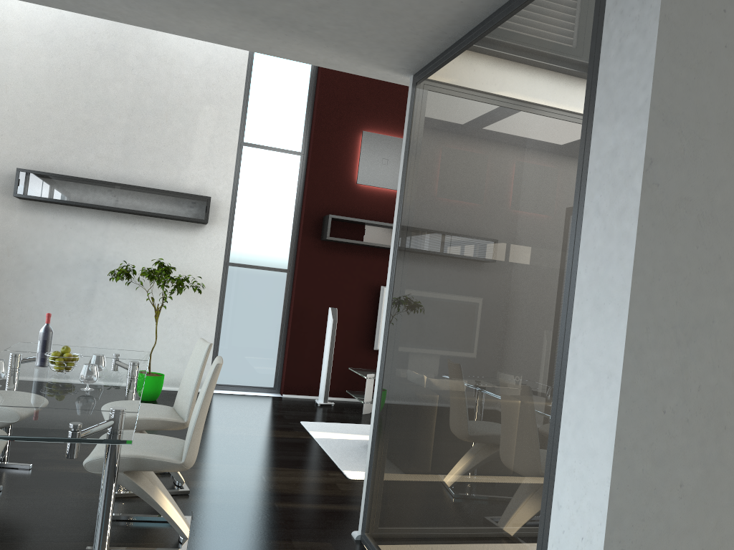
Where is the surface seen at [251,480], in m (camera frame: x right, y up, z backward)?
(-0.81, -1.45, -4.47)

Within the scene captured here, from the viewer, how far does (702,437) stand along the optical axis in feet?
6.06

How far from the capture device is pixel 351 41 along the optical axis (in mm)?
3297

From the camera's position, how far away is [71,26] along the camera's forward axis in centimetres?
707

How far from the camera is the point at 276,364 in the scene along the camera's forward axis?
801 cm

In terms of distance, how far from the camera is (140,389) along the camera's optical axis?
3.52 meters

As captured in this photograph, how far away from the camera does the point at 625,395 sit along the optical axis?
1.76 meters

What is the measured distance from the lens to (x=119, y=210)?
6979 mm

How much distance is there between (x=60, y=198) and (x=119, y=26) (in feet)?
6.88

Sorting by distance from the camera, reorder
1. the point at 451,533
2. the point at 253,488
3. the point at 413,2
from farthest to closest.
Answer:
the point at 253,488 → the point at 413,2 → the point at 451,533

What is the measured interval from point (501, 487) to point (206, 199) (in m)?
5.70

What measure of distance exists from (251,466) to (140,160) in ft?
13.5

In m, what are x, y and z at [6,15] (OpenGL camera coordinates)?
(-3.90, 2.81, -6.88)

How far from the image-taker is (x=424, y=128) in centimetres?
344

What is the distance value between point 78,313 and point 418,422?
536 centimetres

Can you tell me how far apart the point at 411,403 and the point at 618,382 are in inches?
59.9

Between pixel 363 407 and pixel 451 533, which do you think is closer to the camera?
pixel 451 533

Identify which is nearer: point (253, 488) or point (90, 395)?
point (90, 395)

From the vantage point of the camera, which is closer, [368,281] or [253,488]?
[253,488]

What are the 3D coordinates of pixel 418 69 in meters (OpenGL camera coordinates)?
(0.29, 1.16, -3.60)

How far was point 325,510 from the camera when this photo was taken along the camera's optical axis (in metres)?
4.04

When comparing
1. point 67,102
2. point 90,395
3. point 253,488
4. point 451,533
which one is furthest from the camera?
point 67,102

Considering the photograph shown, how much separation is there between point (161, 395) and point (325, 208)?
9.65 ft
